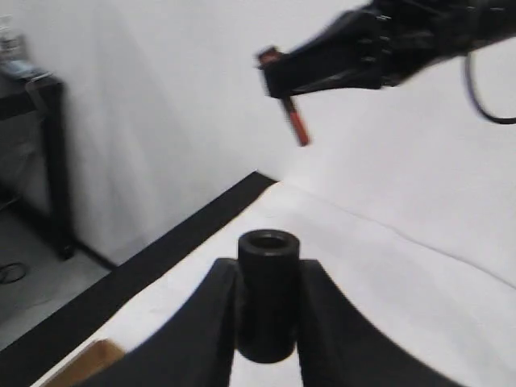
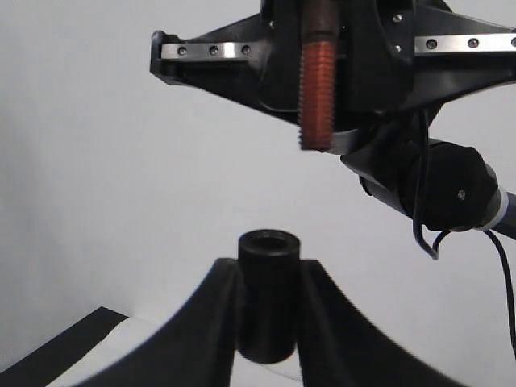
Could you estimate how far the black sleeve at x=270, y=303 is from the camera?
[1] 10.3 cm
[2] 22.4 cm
[1] 10.3 cm
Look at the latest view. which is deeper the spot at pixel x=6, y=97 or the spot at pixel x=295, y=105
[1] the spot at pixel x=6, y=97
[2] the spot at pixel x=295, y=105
[1] the spot at pixel x=6, y=97
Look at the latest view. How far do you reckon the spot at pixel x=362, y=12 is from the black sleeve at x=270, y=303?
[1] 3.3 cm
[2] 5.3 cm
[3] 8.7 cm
[3] 8.7 cm
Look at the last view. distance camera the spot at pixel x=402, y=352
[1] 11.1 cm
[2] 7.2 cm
[2] 7.2 cm
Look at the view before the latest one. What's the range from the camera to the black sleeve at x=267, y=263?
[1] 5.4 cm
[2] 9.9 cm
[2] 9.9 cm
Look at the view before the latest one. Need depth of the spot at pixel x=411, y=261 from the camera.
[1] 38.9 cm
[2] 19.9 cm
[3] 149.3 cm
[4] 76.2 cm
[4] 76.2 cm
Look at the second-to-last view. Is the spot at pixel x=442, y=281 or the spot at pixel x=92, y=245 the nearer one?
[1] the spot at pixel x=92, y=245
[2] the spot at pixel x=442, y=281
[2] the spot at pixel x=442, y=281
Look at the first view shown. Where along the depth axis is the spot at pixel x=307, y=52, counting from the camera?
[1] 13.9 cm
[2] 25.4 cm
[2] 25.4 cm
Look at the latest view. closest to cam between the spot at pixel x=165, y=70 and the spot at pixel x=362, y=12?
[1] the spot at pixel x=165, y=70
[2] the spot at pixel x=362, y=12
[2] the spot at pixel x=362, y=12
